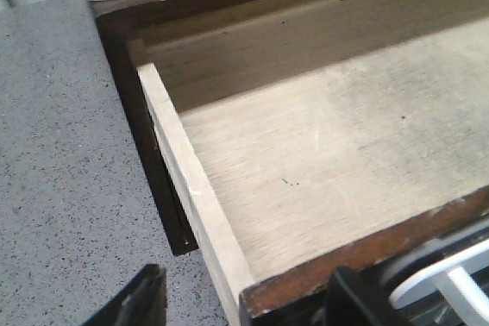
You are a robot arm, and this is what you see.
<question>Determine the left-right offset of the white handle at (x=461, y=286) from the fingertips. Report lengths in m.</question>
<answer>Approximately 0.078 metres right.</answer>
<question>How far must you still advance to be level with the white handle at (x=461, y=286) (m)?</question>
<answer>Around 0.031 metres to go.</answer>
